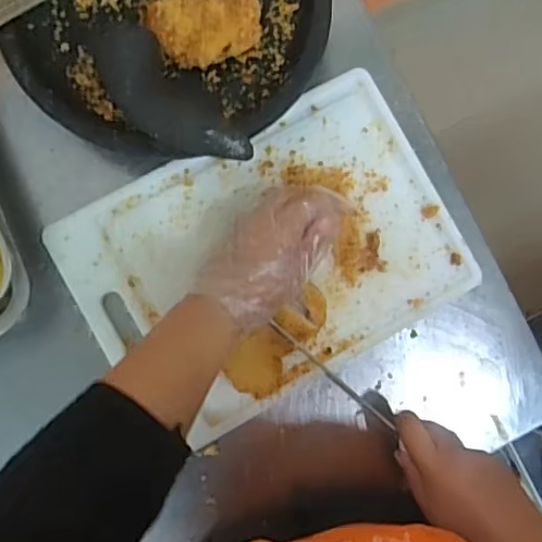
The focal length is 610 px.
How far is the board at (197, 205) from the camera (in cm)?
57.5
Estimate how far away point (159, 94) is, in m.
0.494
